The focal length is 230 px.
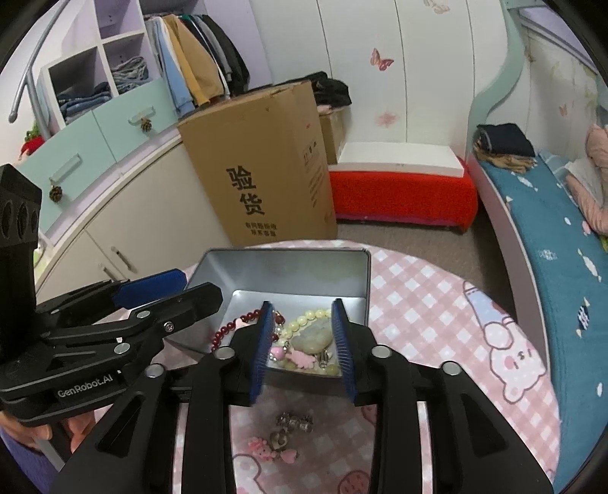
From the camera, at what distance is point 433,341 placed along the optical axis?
0.170 metres

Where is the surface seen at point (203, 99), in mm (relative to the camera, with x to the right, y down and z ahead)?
(-409, -657, 785)

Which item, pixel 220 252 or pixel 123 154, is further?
pixel 123 154

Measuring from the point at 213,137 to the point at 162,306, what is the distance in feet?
2.580

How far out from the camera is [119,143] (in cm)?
60.4

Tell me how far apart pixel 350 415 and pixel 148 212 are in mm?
852

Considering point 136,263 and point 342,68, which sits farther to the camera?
point 342,68

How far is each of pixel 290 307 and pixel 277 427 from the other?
117 mm

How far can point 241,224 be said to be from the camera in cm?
103.2

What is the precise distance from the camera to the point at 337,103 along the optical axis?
0.978 metres

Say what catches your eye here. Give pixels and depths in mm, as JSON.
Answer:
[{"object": "pink charm keychain", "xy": [283, 440], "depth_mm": 141}]

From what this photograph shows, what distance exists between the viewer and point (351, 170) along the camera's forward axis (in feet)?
3.650

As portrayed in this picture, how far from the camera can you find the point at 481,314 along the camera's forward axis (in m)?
0.169

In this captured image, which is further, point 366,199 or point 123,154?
point 366,199

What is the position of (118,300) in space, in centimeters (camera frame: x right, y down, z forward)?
(-12.6, 3.2, 12.6)

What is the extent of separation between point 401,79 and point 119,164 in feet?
4.553

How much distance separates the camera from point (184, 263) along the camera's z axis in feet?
2.995

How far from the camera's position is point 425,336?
17.5 centimetres
